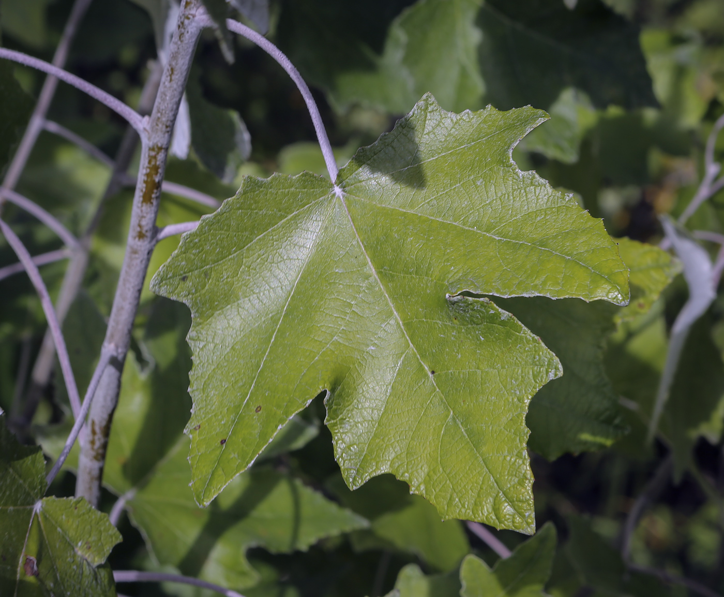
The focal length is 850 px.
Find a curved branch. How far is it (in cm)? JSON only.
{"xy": [297, 81], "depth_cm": 16.4}
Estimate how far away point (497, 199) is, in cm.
16.5
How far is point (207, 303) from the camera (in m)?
0.163
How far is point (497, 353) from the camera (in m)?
0.161
